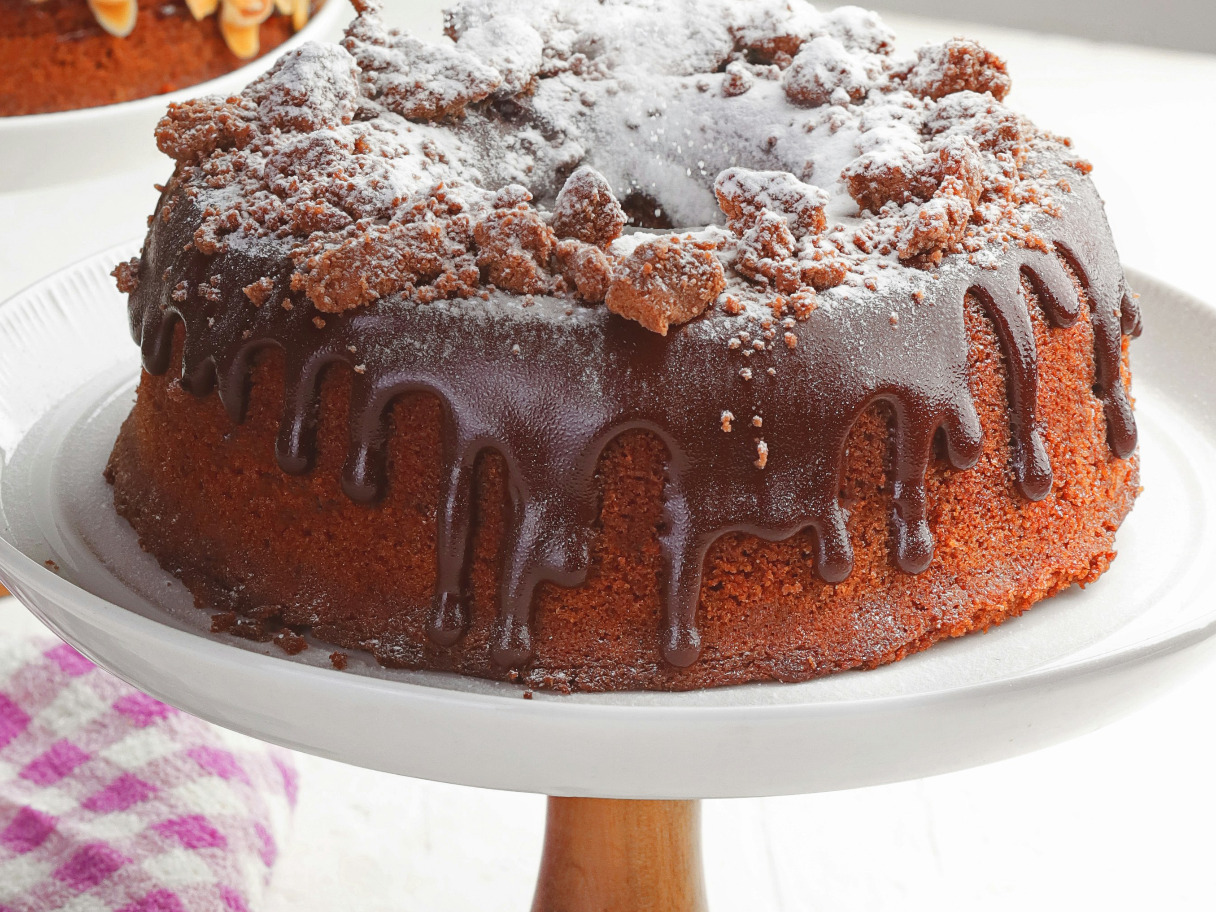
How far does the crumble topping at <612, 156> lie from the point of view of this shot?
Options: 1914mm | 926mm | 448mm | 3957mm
926mm
